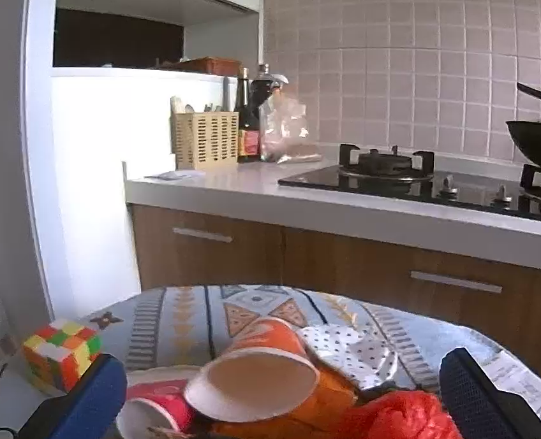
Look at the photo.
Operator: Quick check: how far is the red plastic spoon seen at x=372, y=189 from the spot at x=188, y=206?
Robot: no red plastic spoon in view
Operator: Camera distance of the red cup seen at x=157, y=409?
Robot: 24.5 cm
Operator: Where in the image do you see an orange paper cup, and how far from the camera (in centimetres)?
Robot: x=265, y=380, 26.2 cm
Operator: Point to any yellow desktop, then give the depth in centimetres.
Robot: not in the image
